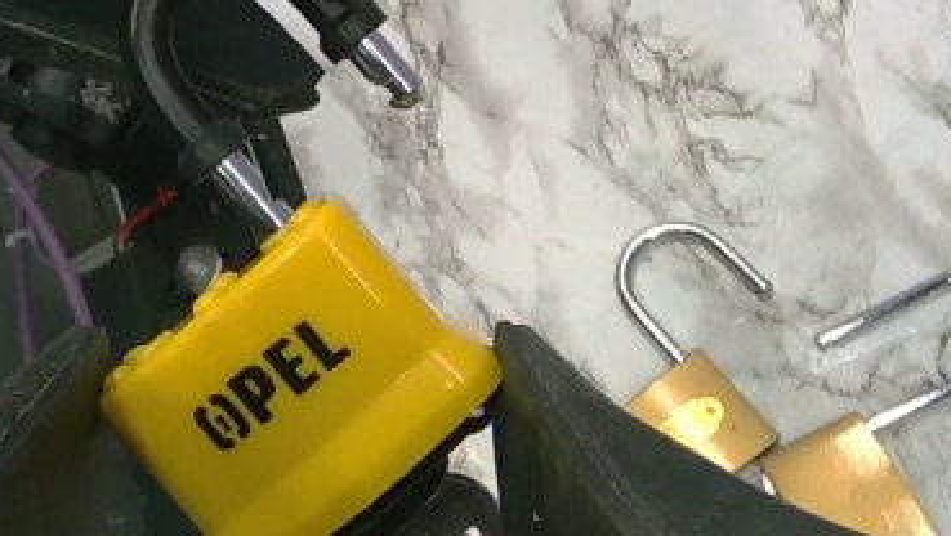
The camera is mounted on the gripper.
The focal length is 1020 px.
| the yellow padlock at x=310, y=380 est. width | 4.1 cm. |
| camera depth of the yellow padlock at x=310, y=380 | 13.1 cm. |
